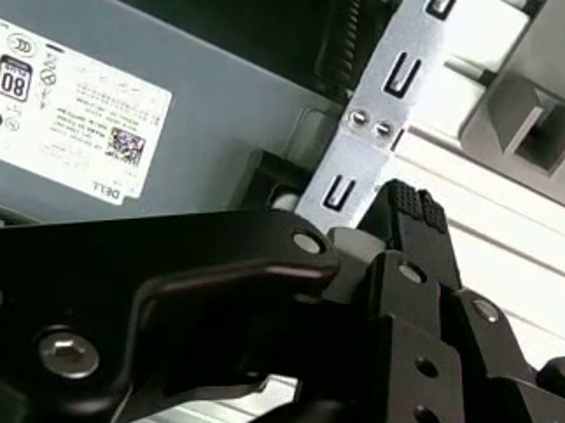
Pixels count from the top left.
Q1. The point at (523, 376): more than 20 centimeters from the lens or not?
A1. no

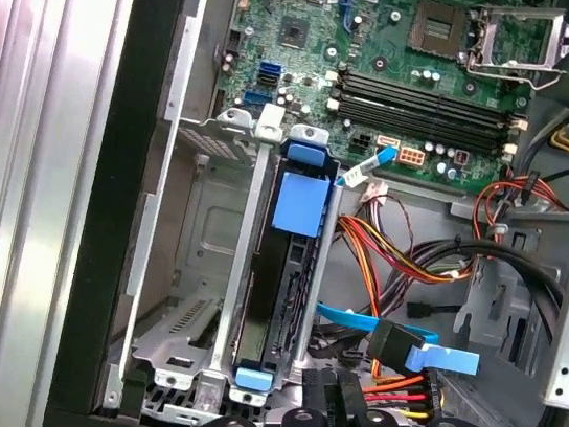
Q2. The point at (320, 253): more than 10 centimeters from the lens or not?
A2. yes

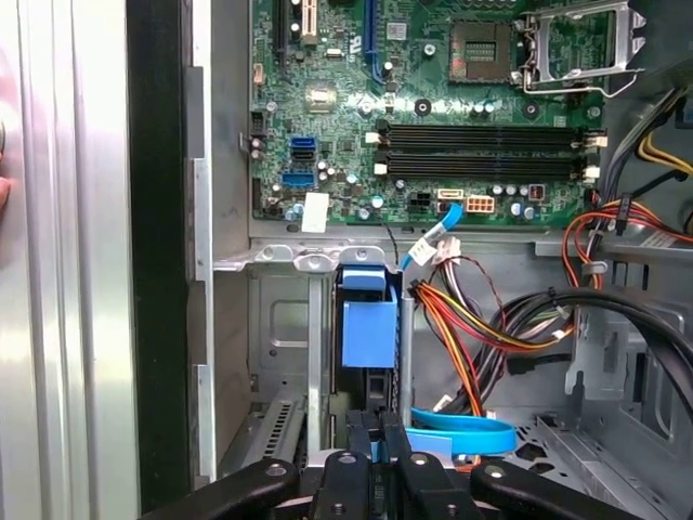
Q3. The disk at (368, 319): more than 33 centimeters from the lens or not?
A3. no

